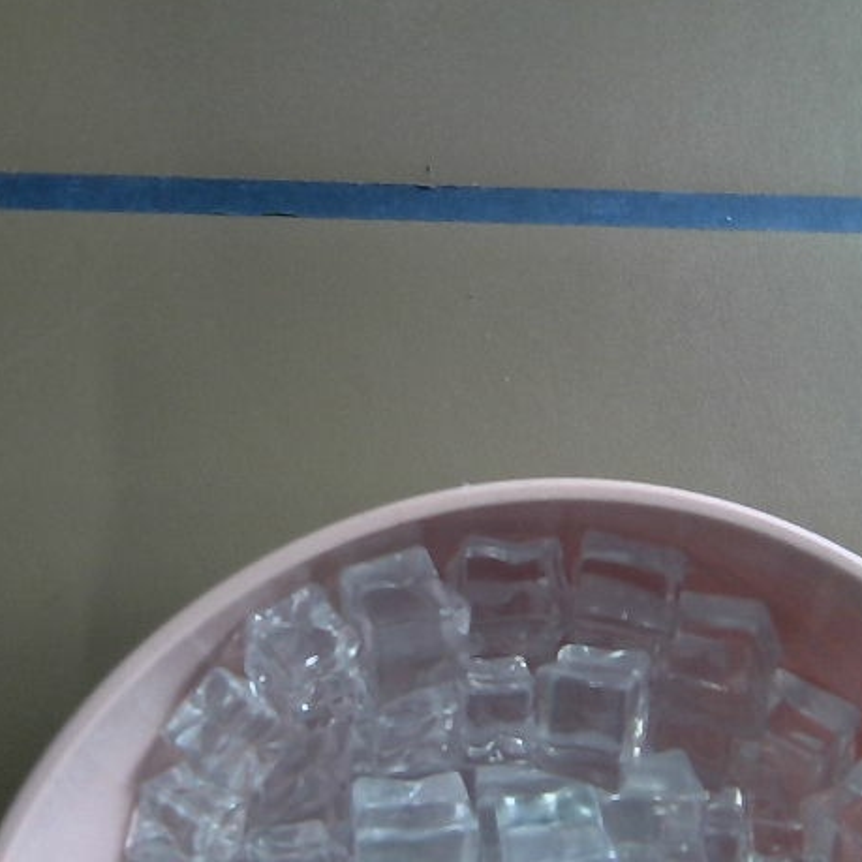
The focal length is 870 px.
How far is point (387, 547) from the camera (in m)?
0.187
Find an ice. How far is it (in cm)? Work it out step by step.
Location: (511, 581)
Opposite edges: (502, 654), (507, 542)
Size in pixels = √((507 - 502)² + (654 - 542)²) = 112 px
True size ≈ 2.5 cm
Distance from the camera = focal length × true size / size in pixels = 870 × 2.5 / 112 = 19.4 cm
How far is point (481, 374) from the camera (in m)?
0.242
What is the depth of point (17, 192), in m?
0.237
